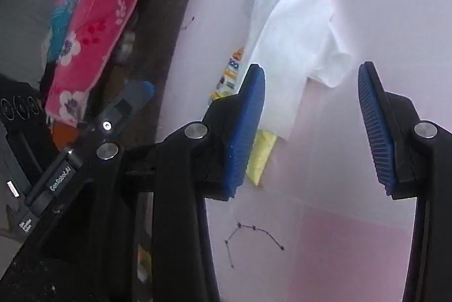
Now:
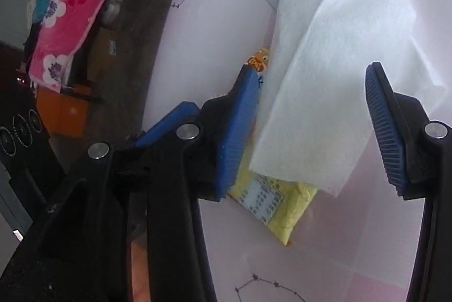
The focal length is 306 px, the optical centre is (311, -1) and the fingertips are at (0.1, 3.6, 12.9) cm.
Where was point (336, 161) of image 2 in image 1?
[284, 111]
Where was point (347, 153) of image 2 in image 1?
[290, 103]
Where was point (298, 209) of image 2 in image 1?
[264, 154]
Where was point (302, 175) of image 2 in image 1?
[265, 125]
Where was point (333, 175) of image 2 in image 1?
[284, 123]
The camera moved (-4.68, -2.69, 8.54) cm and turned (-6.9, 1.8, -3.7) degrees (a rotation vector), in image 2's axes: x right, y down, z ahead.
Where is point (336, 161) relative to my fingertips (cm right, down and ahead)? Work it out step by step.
Match in image 1: (284, 111)
Lens distortion: too large to triangulate
Estimated depth ≈ 16.0 cm
Right of the camera ≈ 1.5 cm
Down from the camera ≈ 9.4 cm
From the fingertips = (right, down, depth) - fingertips = (1.5, 9.4, 16.0) - (0.1, 3.6, 12.9) = (1.4, 5.8, 3.1) cm
Would the fingertips close on that exact spot? no
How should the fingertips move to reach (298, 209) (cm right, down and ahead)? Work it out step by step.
Match in image 1: (264, 154)
Lens distortion: too large to triangulate
Estimated depth ≈ 15.6 cm
Right of the camera ≈ -0.8 cm
Down from the camera ≈ 13.0 cm
From the fingertips = (right, down, depth) - fingertips = (-0.8, 13.0, 15.6) - (0.1, 3.6, 12.9) = (-0.9, 9.4, 2.7) cm
Would the fingertips close on that exact spot? no
